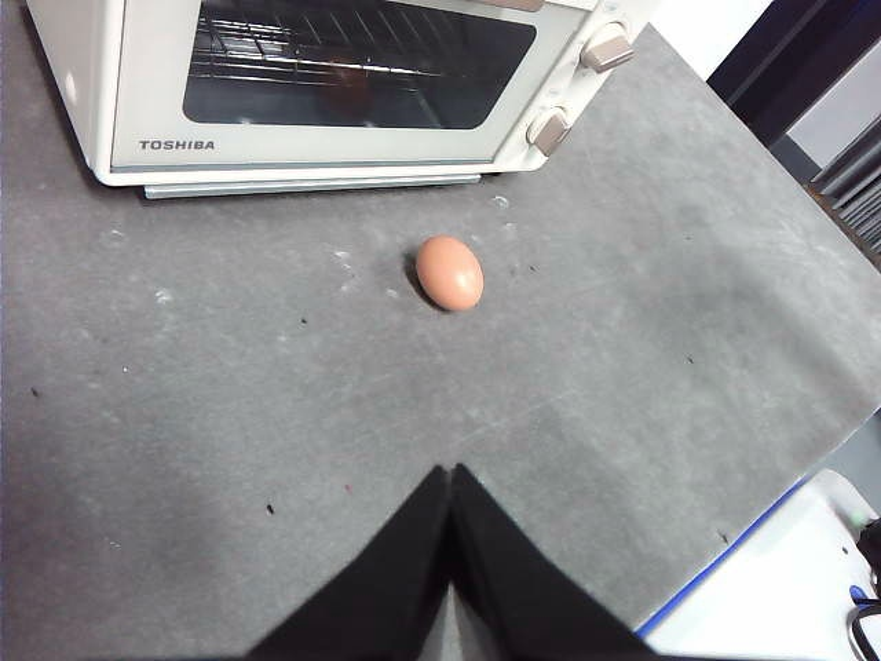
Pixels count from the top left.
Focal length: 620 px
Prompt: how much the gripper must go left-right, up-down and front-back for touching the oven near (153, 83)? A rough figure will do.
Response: To get to the oven: 15 cm left, 8 cm up and 23 cm forward.

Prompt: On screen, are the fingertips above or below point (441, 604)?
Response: In the picture, the fingertips are above point (441, 604).

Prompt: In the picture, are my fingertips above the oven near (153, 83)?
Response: No.

